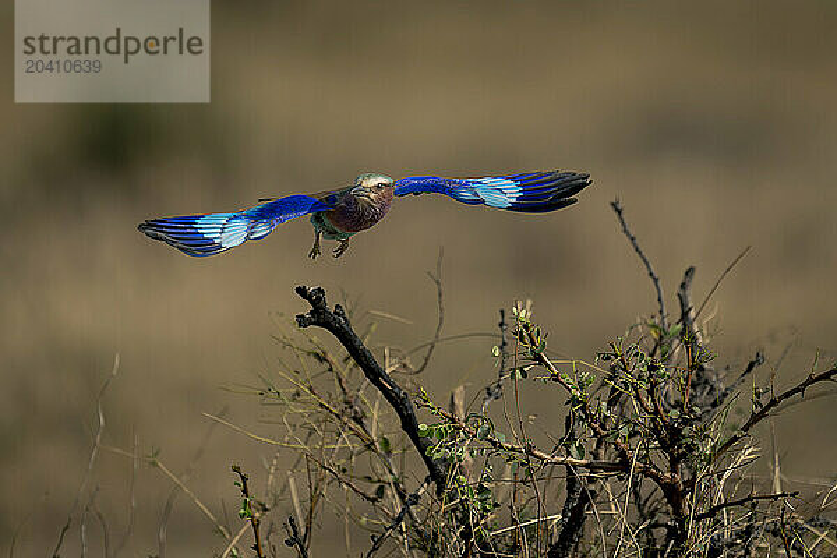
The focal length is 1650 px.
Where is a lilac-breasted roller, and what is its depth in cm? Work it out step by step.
Position in the image: (362, 208)
Endpoints: (140, 229), (587, 179)
Span in the image = √((587 − 140)² + (229 − 179)²) = 450 px
True span ≈ 50.1 cm
Depth = focal length × true span ÷ span in the image = 1650 × 50.1 ÷ 450 = 183.7 cm
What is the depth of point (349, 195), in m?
1.827
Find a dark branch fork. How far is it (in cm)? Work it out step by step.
Position in the image: (370, 371)
Endpoints: (304, 286), (445, 483)
Span in the image = √((445 − 304)² + (483 − 286)²) = 242 px
True span ≈ 31.3 cm
Depth = focal length × true span ÷ span in the image = 1650 × 31.3 ÷ 242 = 213.4 cm
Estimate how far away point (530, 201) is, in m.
1.984
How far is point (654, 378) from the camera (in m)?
2.144
